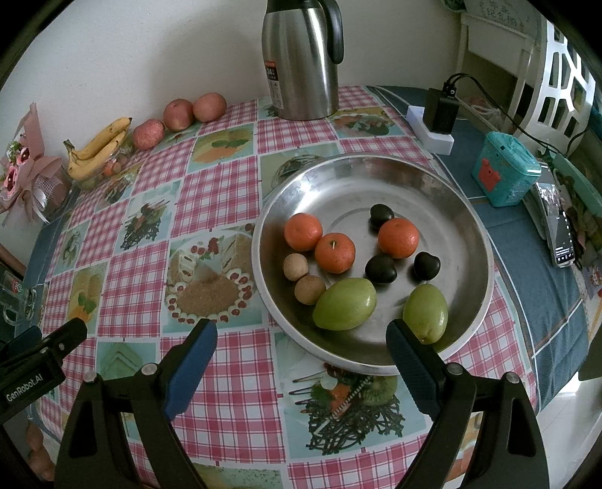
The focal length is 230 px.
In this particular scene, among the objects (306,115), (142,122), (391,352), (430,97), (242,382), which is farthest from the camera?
(142,122)

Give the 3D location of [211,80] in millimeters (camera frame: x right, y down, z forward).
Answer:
(-194, -391, 368)

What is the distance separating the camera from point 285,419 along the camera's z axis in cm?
15.1

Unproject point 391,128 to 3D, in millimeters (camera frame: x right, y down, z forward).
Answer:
(150, -213, 313)

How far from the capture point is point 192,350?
7.9 centimetres

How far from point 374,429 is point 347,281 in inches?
4.83

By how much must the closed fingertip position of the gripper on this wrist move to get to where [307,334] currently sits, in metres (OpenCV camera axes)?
(0.005, 0.019, 0.035)

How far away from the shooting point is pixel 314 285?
187mm

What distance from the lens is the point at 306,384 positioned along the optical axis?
0.543ft

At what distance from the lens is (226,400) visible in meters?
0.16

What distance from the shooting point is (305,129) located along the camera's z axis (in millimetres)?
331

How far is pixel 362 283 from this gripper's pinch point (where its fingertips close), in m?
0.07

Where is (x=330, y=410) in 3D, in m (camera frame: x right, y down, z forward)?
(0.024, 0.119, 0.151)

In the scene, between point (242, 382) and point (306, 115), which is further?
point (306, 115)

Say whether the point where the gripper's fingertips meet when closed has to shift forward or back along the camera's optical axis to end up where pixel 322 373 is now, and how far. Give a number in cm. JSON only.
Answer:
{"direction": "forward", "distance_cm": 3.9}

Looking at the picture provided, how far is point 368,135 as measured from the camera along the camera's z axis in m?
0.31

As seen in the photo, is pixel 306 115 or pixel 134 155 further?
pixel 134 155

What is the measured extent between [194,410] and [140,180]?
15.13 inches

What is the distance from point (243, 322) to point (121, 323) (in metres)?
0.16

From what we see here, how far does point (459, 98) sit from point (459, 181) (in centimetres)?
39.1

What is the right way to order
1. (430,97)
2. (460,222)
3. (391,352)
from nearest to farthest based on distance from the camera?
1. (391,352)
2. (460,222)
3. (430,97)

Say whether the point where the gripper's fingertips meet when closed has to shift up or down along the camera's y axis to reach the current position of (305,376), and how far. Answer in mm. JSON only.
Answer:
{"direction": "down", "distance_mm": 58}

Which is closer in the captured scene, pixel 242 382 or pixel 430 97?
pixel 242 382

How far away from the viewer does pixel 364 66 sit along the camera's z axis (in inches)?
14.74

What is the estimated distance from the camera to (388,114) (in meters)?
0.34

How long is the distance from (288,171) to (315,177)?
5.8cm

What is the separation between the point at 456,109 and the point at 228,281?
371mm
